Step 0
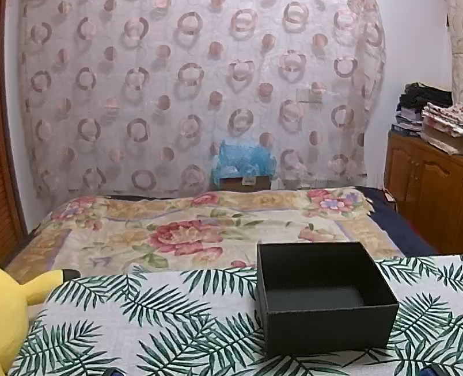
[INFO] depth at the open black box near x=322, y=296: 392 mm.
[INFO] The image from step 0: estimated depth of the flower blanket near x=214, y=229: 1275 mm.
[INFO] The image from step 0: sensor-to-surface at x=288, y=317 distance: 290 mm.
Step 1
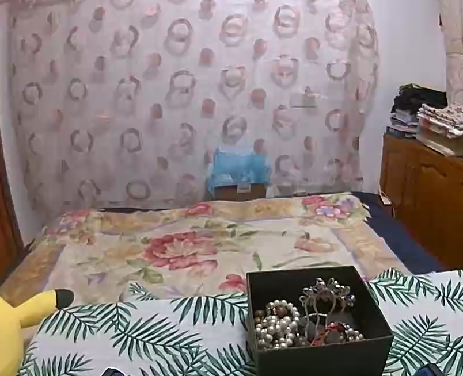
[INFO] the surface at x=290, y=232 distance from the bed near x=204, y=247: 328 mm.
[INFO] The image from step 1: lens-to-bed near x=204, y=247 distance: 1210 mm.
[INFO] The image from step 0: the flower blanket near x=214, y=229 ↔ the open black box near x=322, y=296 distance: 899 mm.
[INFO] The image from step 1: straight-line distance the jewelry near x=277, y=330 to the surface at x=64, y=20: 2232 mm.
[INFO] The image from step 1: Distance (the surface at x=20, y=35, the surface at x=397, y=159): 2532 mm.
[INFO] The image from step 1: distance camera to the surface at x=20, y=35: 1822 mm.
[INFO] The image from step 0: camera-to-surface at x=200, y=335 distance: 343 mm.
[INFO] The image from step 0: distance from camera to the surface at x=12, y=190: 1212 mm.
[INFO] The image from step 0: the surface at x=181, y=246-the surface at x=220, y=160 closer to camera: The surface at x=181, y=246.
